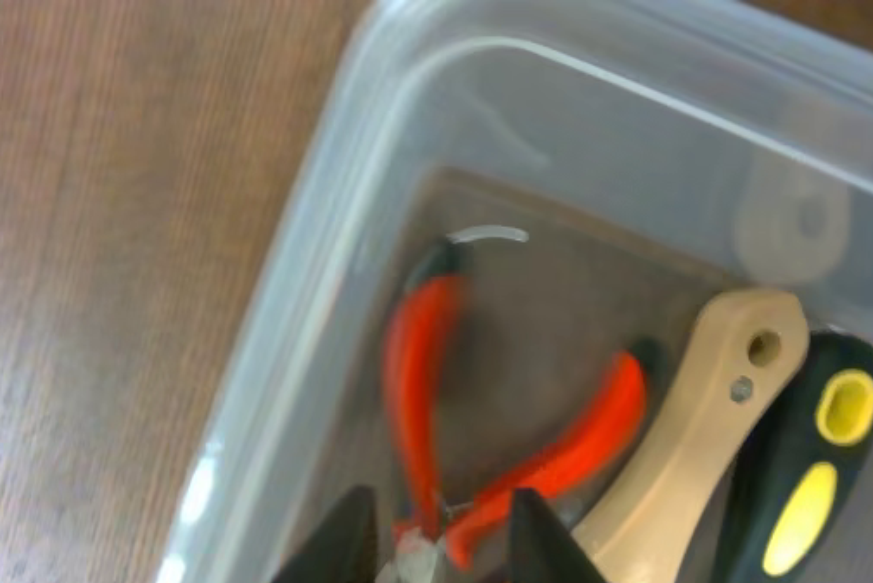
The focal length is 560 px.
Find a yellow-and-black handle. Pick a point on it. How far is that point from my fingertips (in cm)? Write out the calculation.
Where the fingertips would meet: at (439, 515), depth ≈ 9.5 cm
Yellow-and-black handle: at (804, 450), depth ≈ 15.5 cm
Forward = object depth - fingertip depth = 15.5 - 9.5 = 6.0 cm
Right of the fingertips ≈ 10.1 cm
Down from the fingertips ≈ 0.4 cm
Distance = √(forward² + right² + down²) = √(6.0² + 10.1² + 0.4²) = 11.8 cm
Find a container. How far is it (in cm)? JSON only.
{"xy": [681, 104], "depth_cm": 16.5}
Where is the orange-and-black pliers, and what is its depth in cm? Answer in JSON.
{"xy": [571, 459], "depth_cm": 16.3}
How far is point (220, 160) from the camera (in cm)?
15.5
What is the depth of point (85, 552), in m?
0.164
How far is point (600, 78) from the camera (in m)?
0.162
